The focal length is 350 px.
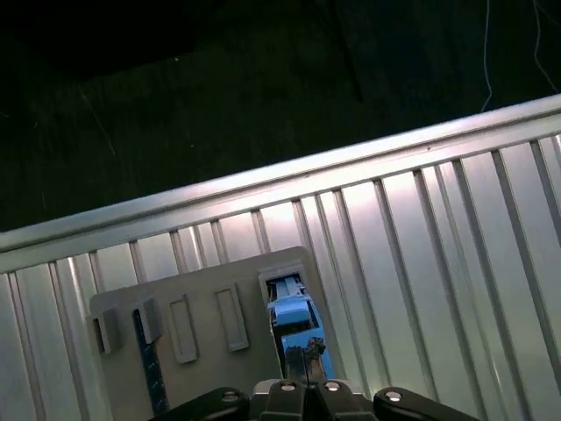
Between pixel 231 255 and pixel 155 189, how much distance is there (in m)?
0.88

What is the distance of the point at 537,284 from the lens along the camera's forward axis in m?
0.32

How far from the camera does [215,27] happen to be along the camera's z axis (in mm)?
1160

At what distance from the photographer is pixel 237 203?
1.076 feet

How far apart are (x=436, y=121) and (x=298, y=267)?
104.4 cm

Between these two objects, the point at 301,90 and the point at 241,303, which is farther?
the point at 301,90

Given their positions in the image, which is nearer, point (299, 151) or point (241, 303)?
point (241, 303)

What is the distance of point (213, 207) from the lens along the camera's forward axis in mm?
327

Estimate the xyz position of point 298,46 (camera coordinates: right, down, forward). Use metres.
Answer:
(0.060, -0.566, 1.161)

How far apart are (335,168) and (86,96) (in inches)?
44.24

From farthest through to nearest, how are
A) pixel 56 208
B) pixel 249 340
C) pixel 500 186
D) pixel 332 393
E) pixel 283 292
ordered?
pixel 56 208 > pixel 500 186 > pixel 249 340 > pixel 283 292 > pixel 332 393

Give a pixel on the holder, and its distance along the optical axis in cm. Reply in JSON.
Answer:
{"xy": [202, 324], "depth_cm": 31.1}

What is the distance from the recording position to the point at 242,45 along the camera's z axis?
1159 mm

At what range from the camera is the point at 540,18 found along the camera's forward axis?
1.18 meters

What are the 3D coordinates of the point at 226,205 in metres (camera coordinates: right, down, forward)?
(-0.051, -0.008, 0.328)

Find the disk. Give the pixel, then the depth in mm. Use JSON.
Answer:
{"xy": [292, 311], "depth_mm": 179}

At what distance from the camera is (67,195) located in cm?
112.5

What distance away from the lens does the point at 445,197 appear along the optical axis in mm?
331

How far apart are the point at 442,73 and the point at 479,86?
0.13 metres
